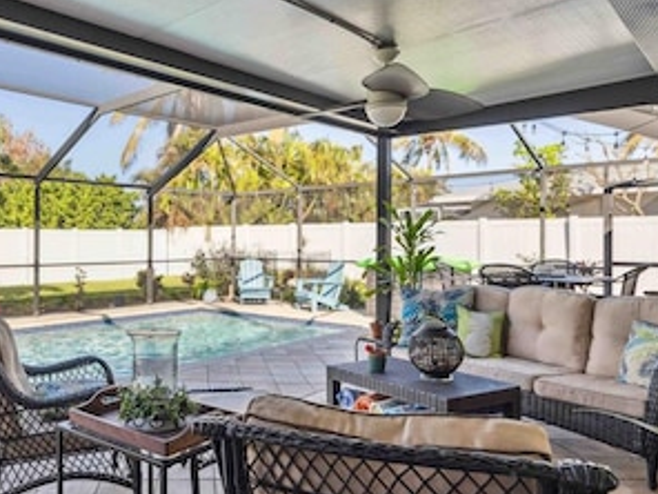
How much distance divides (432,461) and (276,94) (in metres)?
4.99

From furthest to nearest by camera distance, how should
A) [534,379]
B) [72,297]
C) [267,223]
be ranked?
[267,223]
[72,297]
[534,379]

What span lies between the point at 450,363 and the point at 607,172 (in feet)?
24.0

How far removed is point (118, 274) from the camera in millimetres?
11188

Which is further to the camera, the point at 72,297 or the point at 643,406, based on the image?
the point at 72,297

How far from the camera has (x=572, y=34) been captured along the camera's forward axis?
484 centimetres

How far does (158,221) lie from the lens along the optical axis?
12.5m

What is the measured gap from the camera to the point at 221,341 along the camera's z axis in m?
8.73

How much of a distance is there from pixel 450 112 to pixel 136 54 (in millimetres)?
2284

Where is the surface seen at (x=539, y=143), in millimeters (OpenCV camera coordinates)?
(3647, -1892, 12555)

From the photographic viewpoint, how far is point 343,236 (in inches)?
490

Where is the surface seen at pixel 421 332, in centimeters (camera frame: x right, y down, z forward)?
(49, 50, 383)

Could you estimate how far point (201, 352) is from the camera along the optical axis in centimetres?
739

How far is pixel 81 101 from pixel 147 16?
339 cm

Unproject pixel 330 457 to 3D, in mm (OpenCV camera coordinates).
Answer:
(-9, 439, 1339)

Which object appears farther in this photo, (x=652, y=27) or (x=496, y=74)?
(x=496, y=74)

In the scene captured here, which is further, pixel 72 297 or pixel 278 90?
pixel 72 297

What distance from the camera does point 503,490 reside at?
127 cm

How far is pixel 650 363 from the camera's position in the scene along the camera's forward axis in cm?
408

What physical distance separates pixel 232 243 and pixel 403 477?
11553 mm

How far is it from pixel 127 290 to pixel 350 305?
420 centimetres

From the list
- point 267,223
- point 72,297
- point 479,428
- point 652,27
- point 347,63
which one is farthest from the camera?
point 267,223

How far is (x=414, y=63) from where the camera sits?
5458mm
